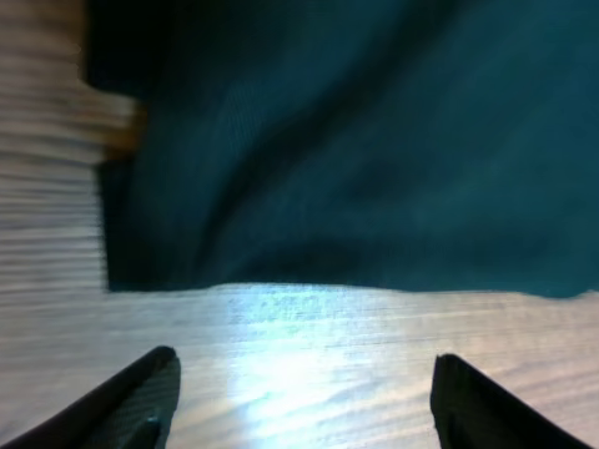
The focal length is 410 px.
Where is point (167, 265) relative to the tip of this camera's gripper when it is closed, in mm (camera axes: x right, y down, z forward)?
(-40, -22, 26)

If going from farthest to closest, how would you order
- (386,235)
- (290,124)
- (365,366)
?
(365,366) → (386,235) → (290,124)

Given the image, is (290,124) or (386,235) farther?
(386,235)

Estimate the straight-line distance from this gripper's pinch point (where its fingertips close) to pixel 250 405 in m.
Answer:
0.087

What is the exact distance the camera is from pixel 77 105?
0.094 metres

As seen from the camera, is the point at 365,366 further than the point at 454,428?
Yes

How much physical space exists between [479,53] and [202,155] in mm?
74

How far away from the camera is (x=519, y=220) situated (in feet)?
0.442

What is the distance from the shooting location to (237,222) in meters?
0.116

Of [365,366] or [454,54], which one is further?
[365,366]

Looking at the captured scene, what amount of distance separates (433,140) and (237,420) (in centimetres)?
14.0

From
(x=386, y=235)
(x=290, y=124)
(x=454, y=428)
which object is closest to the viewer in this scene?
(x=454, y=428)

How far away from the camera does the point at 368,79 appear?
0.100m

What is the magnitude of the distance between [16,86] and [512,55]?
4.64 inches

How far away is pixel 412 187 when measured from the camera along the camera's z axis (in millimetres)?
119

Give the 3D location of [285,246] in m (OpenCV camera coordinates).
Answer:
(-0.004, 0.007, 0.125)

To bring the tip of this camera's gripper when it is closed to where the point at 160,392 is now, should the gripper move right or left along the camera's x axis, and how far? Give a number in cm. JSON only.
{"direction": "left", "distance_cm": 3.0}

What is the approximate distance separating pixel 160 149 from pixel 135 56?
0.021 m

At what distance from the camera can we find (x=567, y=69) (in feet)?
0.350

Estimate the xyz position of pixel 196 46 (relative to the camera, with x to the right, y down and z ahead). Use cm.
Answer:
(-2.3, -3.9, 9.0)

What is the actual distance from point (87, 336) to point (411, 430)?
160mm

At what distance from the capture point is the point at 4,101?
3.58 inches

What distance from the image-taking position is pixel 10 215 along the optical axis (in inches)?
4.17

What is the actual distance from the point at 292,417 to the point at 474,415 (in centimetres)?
12.2

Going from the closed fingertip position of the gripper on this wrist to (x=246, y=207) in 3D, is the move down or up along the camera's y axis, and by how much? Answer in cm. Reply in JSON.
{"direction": "up", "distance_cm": 3.9}

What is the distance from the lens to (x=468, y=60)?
0.329 ft

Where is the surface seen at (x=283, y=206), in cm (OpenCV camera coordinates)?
(-0.4, -0.5, 11.6)
